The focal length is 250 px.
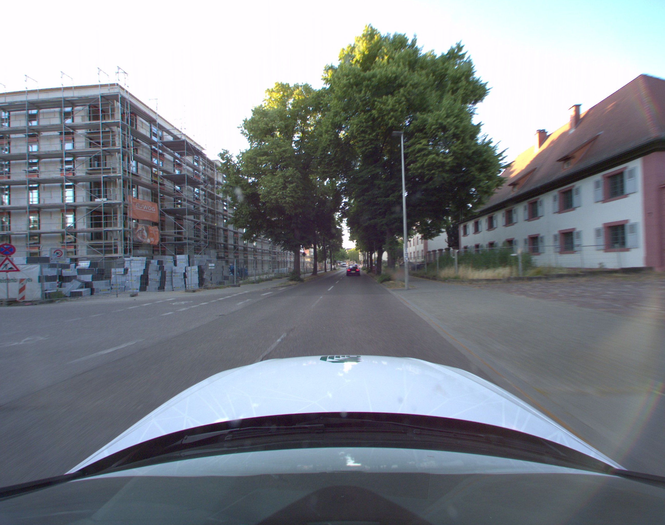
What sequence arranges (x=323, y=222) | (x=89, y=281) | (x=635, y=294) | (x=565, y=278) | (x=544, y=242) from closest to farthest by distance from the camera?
(x=635, y=294), (x=565, y=278), (x=89, y=281), (x=544, y=242), (x=323, y=222)

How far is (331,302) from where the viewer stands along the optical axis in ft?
31.8

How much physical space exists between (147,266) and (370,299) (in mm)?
16976

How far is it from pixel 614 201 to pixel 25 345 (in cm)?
2530

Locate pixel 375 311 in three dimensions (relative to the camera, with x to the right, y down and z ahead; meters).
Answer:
(1.18, 1.53, 7.66)

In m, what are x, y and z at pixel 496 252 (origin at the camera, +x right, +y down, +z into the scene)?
(12.05, -0.62, 18.82)

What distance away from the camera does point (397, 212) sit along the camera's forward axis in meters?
17.9

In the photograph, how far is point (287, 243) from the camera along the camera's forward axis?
23517mm

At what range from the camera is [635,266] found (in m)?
13.4

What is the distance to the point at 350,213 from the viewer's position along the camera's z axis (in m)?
34.5

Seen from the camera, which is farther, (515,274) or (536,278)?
(515,274)

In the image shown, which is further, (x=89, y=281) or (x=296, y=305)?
(x=89, y=281)

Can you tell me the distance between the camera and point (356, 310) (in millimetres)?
7884

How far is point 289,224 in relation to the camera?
2428cm

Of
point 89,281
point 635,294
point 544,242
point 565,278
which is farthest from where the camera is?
point 544,242

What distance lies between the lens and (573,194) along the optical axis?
1713 centimetres

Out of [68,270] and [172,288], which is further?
[172,288]

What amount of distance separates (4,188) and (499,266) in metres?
38.0

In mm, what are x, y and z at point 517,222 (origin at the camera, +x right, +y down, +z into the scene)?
(16688, -3529, 23041)

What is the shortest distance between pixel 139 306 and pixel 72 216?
17132 mm

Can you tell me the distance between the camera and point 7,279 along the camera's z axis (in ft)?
40.2

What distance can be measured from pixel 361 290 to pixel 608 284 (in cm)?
1039

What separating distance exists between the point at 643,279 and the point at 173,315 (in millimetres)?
18788
